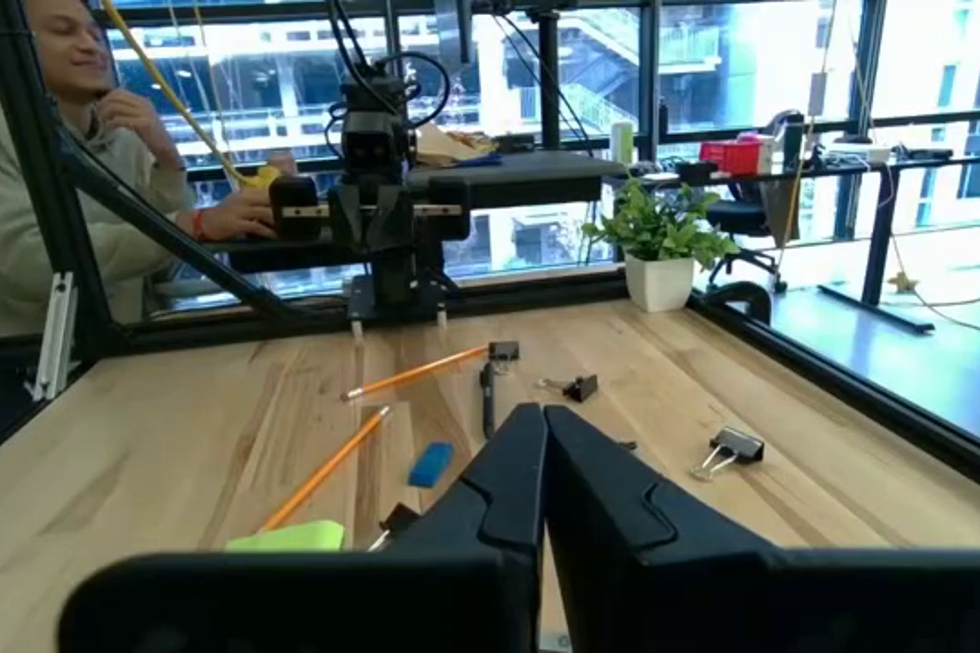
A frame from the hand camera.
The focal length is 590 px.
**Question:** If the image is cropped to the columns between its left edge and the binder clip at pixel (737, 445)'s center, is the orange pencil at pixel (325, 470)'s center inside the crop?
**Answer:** yes

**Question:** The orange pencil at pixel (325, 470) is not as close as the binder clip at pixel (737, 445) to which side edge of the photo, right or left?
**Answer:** right

